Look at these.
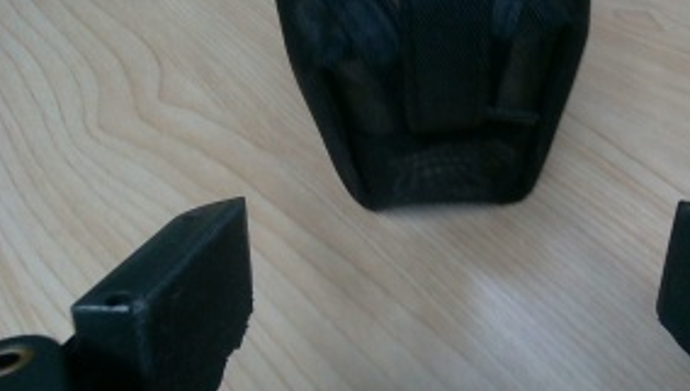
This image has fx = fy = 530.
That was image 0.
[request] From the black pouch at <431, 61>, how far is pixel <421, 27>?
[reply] 0.9cm
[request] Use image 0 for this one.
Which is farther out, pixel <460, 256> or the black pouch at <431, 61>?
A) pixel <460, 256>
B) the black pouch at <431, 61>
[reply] A)
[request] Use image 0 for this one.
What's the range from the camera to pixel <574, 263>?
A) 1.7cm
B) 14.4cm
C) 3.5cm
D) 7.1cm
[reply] B)
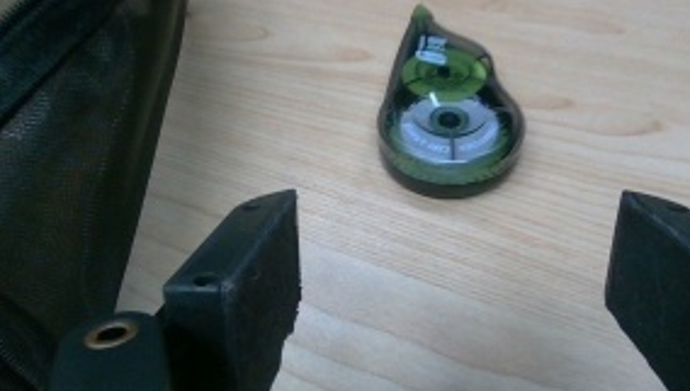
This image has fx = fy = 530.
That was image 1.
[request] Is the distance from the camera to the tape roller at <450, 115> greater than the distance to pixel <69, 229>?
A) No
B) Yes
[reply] B)
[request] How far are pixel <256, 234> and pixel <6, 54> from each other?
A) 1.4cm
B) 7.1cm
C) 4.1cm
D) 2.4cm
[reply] B)
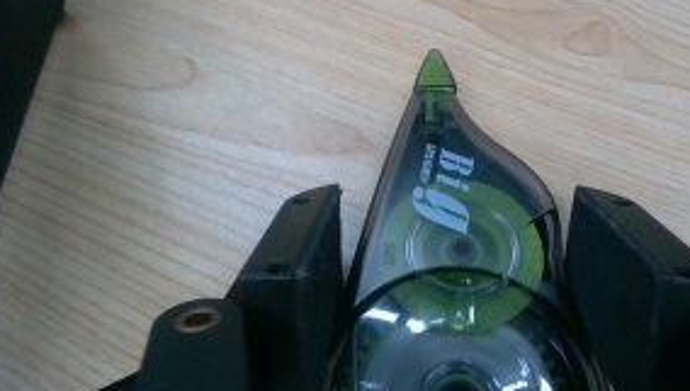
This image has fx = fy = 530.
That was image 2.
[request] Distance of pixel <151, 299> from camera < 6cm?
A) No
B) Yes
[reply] A)
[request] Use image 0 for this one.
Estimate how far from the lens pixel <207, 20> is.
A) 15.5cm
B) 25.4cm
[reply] B)
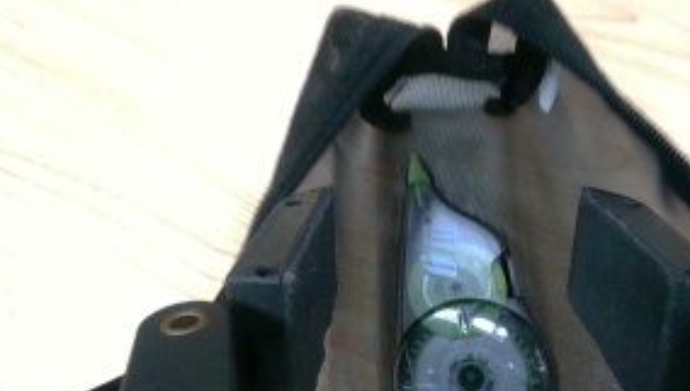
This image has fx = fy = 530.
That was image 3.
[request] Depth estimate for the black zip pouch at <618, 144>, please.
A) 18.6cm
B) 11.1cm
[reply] A)
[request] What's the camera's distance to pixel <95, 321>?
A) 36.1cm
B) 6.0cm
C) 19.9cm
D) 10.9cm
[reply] C)
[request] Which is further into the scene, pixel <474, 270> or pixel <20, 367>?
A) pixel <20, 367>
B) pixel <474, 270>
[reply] A)
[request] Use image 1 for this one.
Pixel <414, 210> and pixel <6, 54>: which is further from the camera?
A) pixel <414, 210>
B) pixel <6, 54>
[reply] A)
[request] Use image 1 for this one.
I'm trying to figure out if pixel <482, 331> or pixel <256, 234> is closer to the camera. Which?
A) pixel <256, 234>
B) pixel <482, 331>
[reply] A)
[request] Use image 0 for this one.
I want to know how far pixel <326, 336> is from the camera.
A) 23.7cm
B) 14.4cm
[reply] B)
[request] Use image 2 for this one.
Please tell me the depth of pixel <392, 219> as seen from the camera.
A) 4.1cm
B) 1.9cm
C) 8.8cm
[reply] C)
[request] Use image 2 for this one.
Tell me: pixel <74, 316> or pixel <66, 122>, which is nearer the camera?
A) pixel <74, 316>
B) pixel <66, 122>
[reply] A)
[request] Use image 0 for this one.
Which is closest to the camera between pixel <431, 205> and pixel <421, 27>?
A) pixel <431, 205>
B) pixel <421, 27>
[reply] B)
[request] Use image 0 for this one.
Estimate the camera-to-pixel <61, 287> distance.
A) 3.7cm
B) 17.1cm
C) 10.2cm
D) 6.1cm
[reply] B)
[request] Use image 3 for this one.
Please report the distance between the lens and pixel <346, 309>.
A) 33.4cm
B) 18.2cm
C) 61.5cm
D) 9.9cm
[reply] B)
